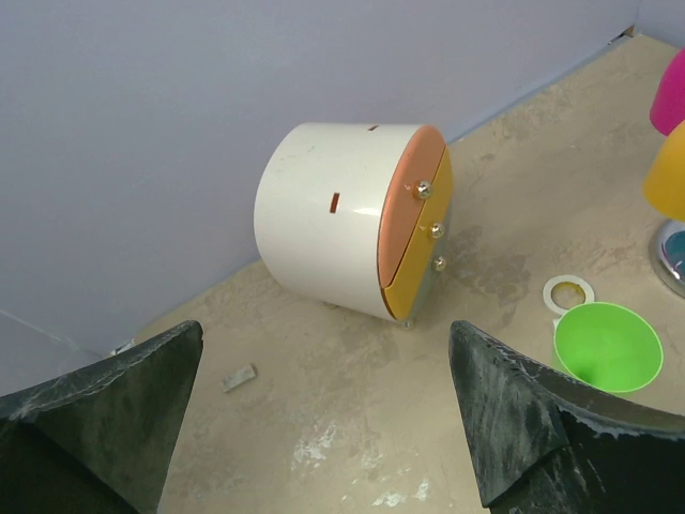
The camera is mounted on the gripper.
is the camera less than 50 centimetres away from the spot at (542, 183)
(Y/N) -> N.
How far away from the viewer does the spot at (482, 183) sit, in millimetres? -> 704 millimetres.
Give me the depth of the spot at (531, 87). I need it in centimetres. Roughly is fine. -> Depth: 79 centimetres.
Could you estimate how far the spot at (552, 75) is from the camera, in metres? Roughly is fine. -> 0.79 metres or so.
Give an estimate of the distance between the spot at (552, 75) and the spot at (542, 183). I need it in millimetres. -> ~273 millimetres
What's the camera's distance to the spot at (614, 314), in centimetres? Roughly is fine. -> The spot at (614, 314) sits about 38 centimetres away.
